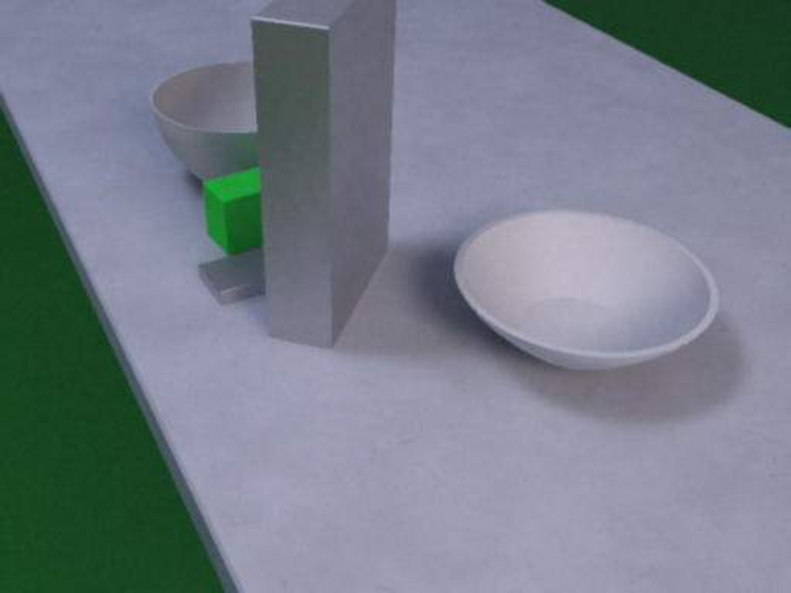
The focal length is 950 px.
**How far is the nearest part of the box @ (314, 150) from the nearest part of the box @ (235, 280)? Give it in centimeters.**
0.5

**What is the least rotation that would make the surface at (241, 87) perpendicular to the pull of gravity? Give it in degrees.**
75

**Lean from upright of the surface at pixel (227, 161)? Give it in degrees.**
19

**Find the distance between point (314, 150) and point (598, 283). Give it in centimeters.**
21.7

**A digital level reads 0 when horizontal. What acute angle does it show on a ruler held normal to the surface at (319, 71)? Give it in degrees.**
0

